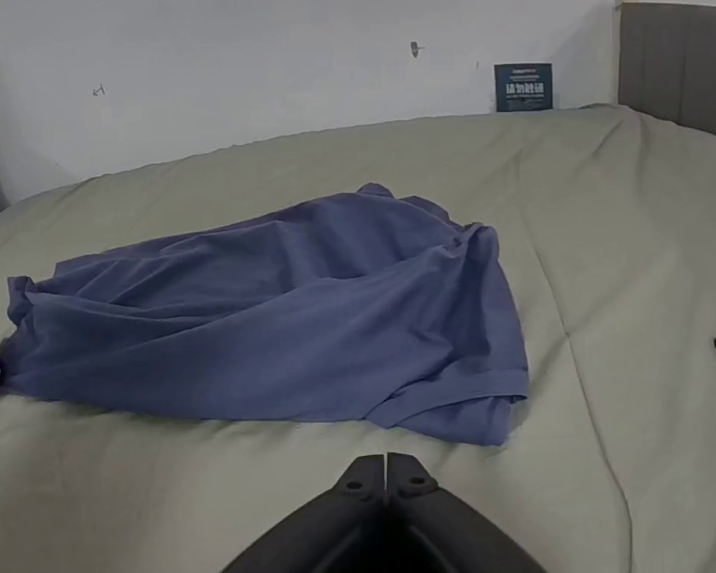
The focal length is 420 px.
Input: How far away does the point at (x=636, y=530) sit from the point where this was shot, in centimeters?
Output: Around 18.3 centimetres.
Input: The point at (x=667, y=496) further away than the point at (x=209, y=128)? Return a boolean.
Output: False
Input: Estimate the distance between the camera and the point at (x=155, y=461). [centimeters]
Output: Around 28.1 centimetres.
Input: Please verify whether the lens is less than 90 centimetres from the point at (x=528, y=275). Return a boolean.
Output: True
